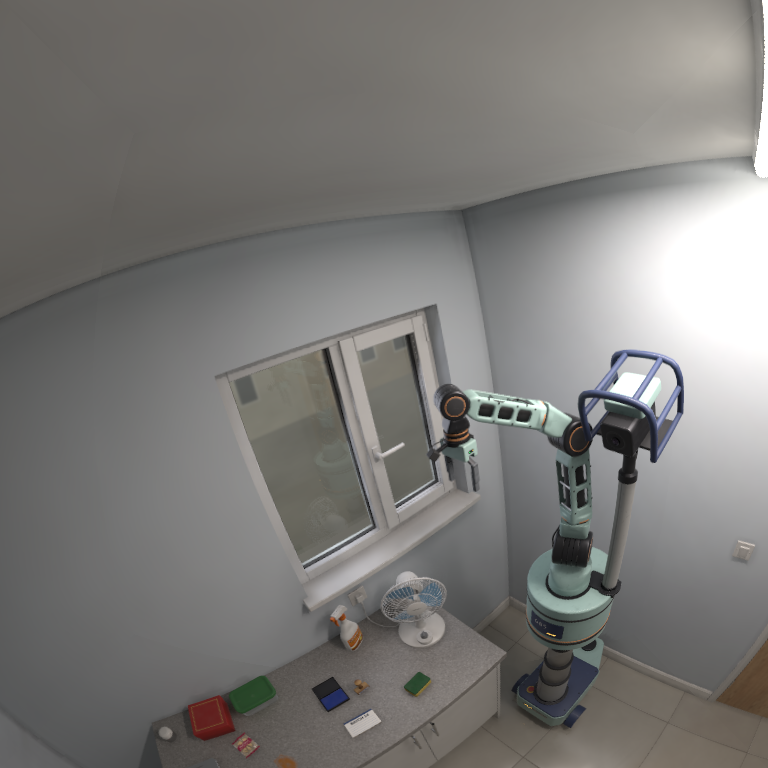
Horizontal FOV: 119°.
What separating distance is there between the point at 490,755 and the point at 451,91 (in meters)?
2.60

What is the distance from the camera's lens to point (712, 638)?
0.98 metres

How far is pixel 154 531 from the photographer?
3.216 ft

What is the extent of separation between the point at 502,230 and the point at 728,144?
3.309ft

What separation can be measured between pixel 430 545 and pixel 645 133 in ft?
5.96

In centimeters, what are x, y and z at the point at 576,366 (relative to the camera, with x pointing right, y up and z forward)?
(79.0, 7.2, 138.0)

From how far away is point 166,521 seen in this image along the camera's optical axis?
100.4 cm

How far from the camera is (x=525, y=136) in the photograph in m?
0.59

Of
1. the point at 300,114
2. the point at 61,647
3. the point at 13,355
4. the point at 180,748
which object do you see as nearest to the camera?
the point at 300,114

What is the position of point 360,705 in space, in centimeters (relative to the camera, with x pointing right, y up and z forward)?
(-9.2, -125.6, 106.1)

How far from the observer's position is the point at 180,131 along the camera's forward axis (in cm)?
31.4

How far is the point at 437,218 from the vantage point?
4.895ft

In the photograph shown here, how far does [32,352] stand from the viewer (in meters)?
0.72

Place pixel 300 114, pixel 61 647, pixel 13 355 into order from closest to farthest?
pixel 300 114 → pixel 13 355 → pixel 61 647

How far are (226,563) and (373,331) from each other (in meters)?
1.04

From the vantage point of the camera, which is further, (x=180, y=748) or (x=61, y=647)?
(x=180, y=748)

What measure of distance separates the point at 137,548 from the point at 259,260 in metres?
1.03

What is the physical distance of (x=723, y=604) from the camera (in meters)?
0.94

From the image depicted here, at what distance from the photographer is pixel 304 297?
1.21m

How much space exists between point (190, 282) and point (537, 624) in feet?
5.35

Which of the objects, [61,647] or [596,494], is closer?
[61,647]

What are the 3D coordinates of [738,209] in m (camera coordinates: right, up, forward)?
(1.061, 0.522, 0.652)

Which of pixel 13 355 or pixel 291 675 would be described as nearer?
pixel 13 355
